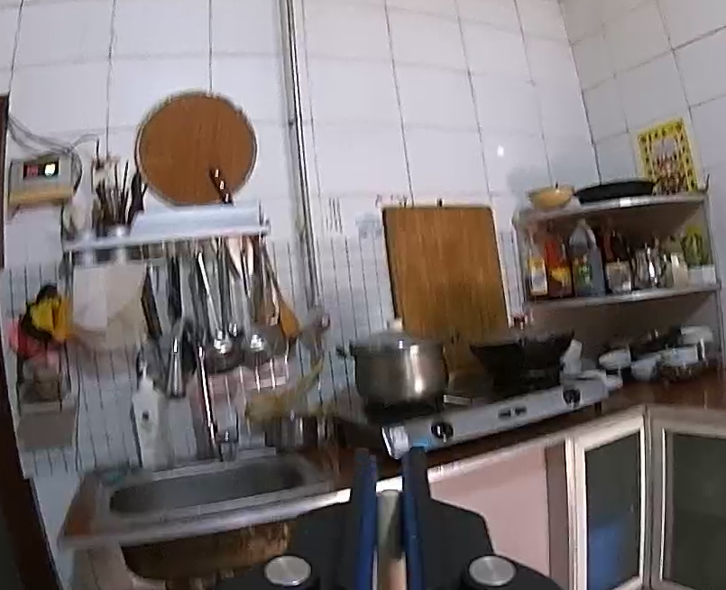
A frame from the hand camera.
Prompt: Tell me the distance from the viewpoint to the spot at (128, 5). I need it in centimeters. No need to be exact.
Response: approximately 156 cm

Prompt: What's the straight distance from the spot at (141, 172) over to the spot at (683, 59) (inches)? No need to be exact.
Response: approximately 78 in

